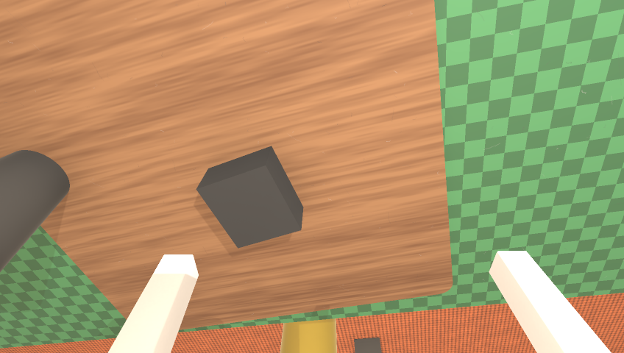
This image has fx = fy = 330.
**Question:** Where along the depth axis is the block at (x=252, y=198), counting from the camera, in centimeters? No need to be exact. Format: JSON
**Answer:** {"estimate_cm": 23}

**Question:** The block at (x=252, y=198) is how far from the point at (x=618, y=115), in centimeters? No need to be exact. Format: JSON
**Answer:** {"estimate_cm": 25}

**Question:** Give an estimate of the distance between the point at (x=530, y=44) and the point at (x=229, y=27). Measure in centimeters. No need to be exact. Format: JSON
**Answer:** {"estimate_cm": 18}

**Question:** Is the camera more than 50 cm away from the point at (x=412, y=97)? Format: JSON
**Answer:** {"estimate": false}

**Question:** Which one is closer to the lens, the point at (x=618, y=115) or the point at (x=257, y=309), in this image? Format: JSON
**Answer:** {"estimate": "point at (x=618, y=115)"}

